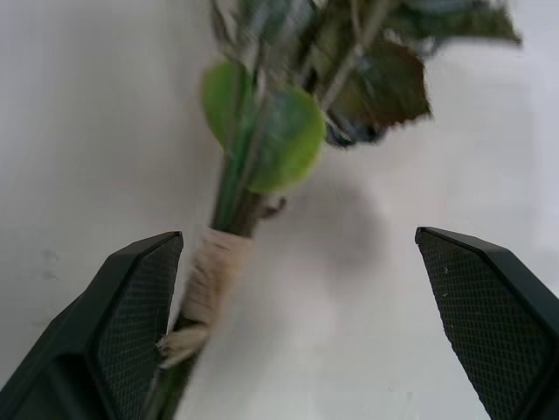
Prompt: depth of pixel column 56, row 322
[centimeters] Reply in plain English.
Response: Approximately 6.1cm.

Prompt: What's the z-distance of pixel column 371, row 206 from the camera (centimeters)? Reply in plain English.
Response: Pixel column 371, row 206 sits about 11.8cm away.

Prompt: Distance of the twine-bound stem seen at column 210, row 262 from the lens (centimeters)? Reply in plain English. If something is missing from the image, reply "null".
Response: Looks like 8.9cm.

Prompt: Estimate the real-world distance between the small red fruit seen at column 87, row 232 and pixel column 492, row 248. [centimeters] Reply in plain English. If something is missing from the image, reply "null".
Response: null

